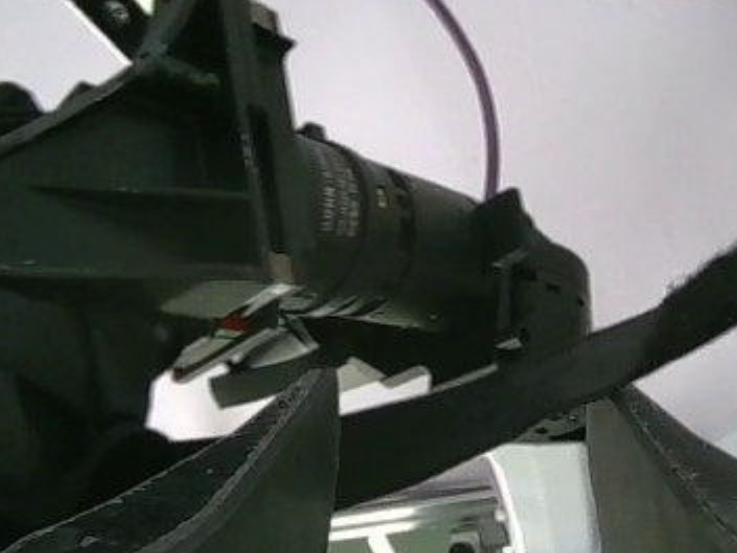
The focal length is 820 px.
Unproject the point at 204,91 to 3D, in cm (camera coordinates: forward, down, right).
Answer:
(22.7, -5.0, -4.4)

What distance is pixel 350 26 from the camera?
69.3 cm

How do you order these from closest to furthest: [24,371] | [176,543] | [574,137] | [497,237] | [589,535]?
[176,543], [24,371], [497,237], [589,535], [574,137]

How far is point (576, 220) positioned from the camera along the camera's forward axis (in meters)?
0.688

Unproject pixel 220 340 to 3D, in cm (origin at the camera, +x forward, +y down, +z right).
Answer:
(24.1, 1.8, -4.2)

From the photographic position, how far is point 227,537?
9.3cm

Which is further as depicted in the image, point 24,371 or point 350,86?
point 350,86

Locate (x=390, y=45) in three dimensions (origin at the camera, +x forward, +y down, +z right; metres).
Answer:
(0.688, -0.193, 0.018)

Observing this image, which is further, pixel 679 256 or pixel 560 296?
pixel 679 256

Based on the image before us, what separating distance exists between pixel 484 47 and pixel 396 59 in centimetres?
7.8

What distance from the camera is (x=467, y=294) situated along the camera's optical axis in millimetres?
291

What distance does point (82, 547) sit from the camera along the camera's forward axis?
86 millimetres

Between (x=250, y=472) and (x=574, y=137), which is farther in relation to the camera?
(x=574, y=137)

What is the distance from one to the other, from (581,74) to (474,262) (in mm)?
402

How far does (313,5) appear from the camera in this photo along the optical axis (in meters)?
0.698

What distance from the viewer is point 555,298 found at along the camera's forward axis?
32.3 centimetres

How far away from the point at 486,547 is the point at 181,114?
679 mm

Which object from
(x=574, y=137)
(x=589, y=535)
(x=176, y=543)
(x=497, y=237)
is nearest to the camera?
(x=176, y=543)

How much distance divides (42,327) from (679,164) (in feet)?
1.798

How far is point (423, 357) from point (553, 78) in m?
0.384

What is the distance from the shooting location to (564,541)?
1.481 ft

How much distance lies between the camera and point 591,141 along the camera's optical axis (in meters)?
0.654

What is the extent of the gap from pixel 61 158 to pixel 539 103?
51.3 cm
